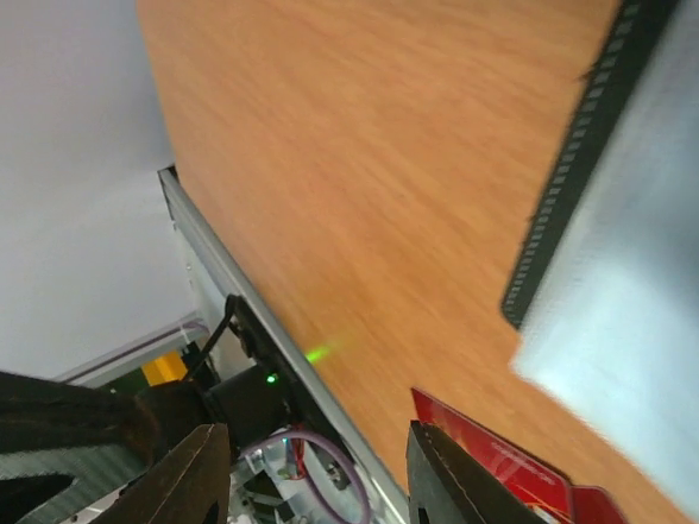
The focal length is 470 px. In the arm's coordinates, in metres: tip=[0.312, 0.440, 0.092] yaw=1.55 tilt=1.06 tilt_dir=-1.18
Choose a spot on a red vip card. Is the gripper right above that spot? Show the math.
Red vip card: at (536, 484)
Spot straight below the gripper: (547, 314)
Offset right in the picture ≈ 0.022 m (measured in the arm's xy plane; from this camera angle, the point appears left of the landing spot)
Offset up in the picture ≈ -0.083 m
Picture right, in the arm's axes = (cos(yaw), sin(yaw)) = (cos(1.55), sin(1.55)) = (0.021, 1.000)
Picture up, in the arm's axes = (-sin(yaw), cos(yaw)) = (-1.000, 0.021)
Move = offset right * picture right + offset up * picture up = 0.022 * (0.021, 1.000) + (-0.083) * (-1.000, 0.021) = (0.083, 0.020) m
New position = tip + move = (0.312, 0.440) + (0.083, 0.020) = (0.395, 0.460) m
Distance to move = sqrt(0.083^2 + 0.020^2) = 0.085 m
Lined up (within 0.02 m)? 0.085 >= 0.02, so no
